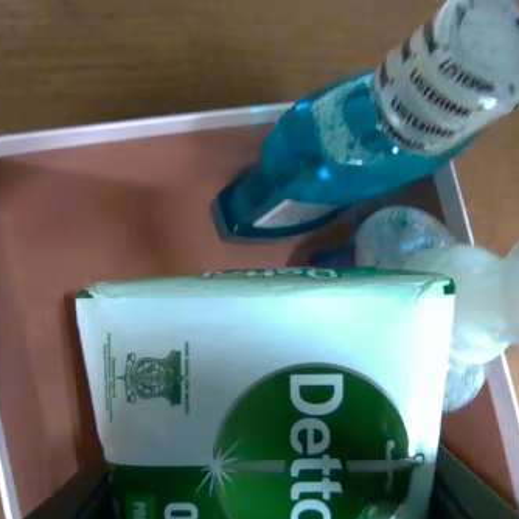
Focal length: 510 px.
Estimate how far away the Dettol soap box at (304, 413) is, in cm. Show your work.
Actual size ≈ 4.9 cm
Edge pixels: (95, 415), (439, 412)
Size in pixels = √((439 − 95)² + (415 − 412)²) = 344 px
Depth = focal length × actual size / size in pixels = 510 × 4.9 / 344 = 7.3 cm
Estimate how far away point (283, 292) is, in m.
0.070
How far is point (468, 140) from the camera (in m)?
0.144
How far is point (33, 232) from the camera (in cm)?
24.8
